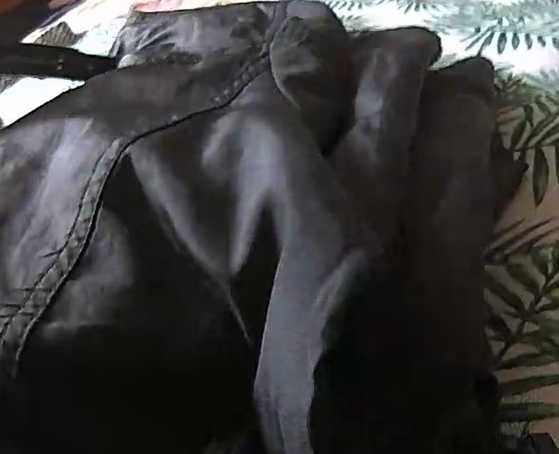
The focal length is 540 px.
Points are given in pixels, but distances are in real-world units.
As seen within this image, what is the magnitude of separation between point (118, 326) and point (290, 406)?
4.3 centimetres

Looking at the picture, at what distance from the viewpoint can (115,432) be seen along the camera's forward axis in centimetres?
11.2

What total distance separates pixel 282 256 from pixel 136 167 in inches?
2.24

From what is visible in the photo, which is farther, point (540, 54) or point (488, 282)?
point (540, 54)

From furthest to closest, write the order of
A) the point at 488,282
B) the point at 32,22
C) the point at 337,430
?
1. the point at 32,22
2. the point at 488,282
3. the point at 337,430

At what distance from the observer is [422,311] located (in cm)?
11.2

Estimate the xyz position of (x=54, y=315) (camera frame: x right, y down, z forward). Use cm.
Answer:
(-5.2, 1.8, 11.4)

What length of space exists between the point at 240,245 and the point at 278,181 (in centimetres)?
1.7

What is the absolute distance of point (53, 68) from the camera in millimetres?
282

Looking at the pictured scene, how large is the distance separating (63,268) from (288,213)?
0.056 m

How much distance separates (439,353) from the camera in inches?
4.18

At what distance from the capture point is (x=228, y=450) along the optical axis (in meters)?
0.097

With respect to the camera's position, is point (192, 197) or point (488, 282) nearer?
point (192, 197)

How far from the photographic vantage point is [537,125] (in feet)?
0.848

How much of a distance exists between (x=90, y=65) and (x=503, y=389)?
0.959 feet

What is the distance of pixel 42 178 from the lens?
158mm

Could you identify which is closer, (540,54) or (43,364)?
(43,364)

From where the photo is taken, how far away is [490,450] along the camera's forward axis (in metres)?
0.102

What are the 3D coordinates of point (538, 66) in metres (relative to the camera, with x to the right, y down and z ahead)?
(0.170, -0.115, 0.323)

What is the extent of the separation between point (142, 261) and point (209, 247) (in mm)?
17

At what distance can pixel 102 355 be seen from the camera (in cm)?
11.1

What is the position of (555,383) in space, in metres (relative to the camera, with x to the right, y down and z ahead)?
(0.075, 0.042, 0.127)

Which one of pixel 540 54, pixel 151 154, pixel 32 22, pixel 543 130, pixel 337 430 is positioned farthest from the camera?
pixel 32 22
